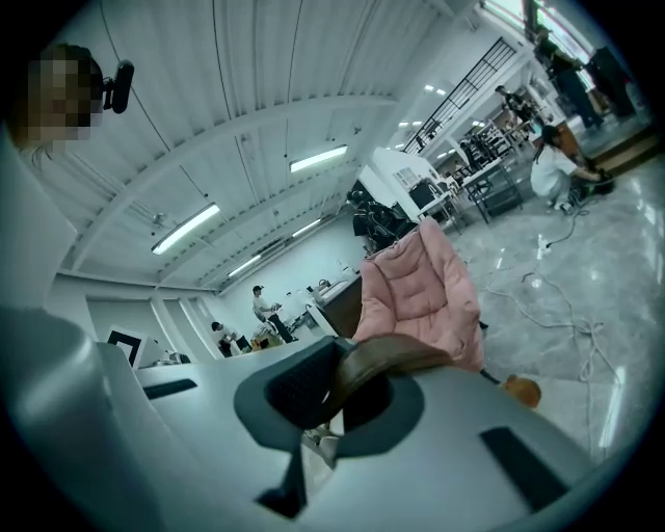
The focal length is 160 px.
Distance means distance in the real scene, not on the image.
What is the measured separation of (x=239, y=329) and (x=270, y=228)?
3275mm

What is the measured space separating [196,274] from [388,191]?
565.0 cm

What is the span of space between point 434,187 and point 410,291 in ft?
10.461

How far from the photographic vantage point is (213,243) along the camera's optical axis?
2.718 meters

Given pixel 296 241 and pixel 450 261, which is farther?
pixel 296 241

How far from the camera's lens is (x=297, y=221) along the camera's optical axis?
4785 mm

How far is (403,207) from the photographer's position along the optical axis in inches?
135.81

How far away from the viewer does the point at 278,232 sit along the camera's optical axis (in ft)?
15.165

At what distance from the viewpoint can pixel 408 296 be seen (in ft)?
3.088

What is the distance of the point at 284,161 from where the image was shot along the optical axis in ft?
7.718

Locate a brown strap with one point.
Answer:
[391, 357]

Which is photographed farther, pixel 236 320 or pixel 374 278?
pixel 236 320

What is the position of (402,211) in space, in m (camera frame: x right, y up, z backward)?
(1.737, 1.313, -3.675)

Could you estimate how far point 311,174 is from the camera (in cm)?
320.3

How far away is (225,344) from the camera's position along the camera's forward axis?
356.5cm

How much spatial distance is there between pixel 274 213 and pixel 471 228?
430.9 centimetres

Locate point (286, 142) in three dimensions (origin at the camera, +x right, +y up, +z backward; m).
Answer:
(-0.728, 1.845, -1.999)

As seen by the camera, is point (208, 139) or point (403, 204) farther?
point (403, 204)
